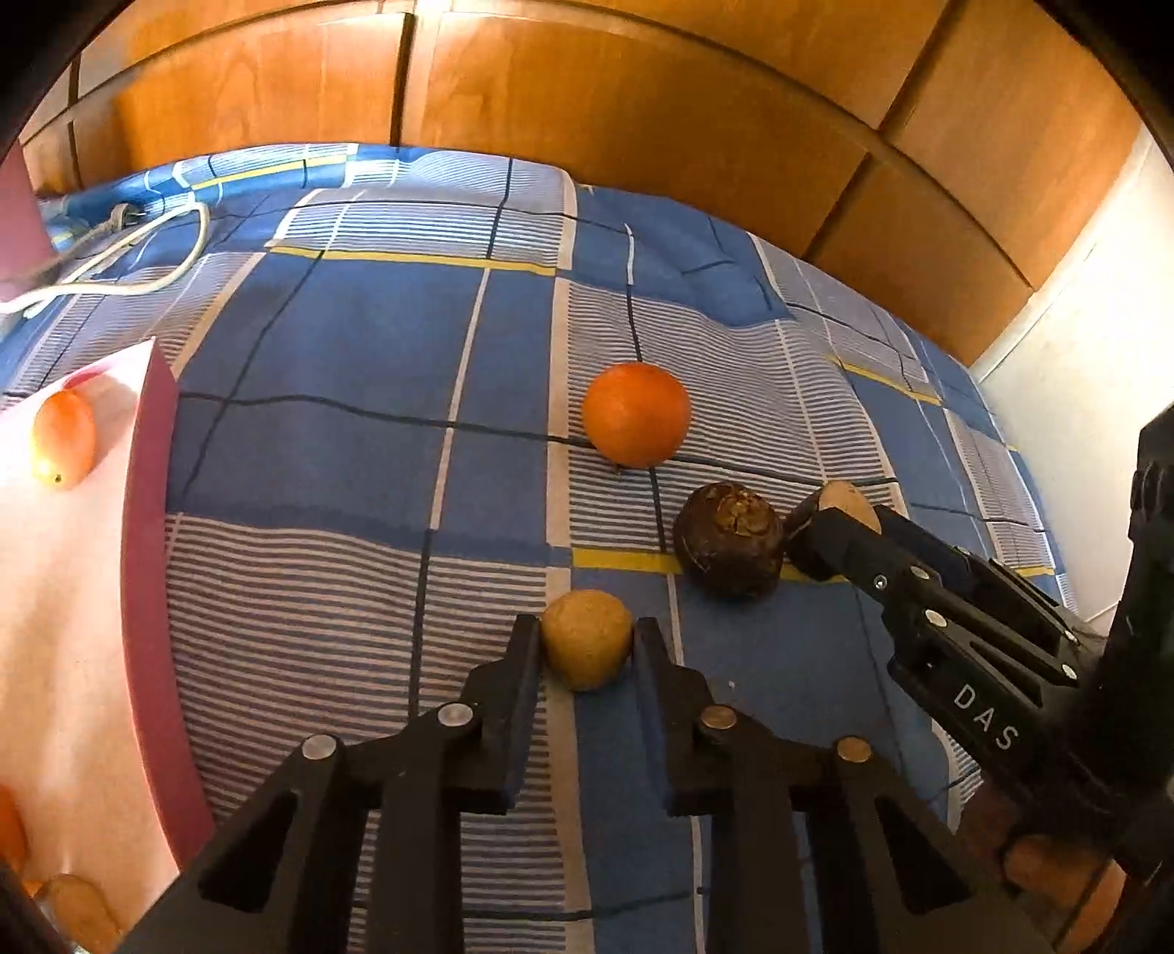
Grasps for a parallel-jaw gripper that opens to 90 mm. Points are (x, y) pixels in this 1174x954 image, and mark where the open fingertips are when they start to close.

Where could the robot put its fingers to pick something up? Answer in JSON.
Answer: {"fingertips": [[696, 486], [749, 619]]}

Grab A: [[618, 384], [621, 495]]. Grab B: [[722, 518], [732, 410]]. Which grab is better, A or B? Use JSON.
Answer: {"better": "A", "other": "misses"}

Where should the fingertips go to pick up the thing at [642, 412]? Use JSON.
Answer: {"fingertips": [[521, 434], [709, 433]]}

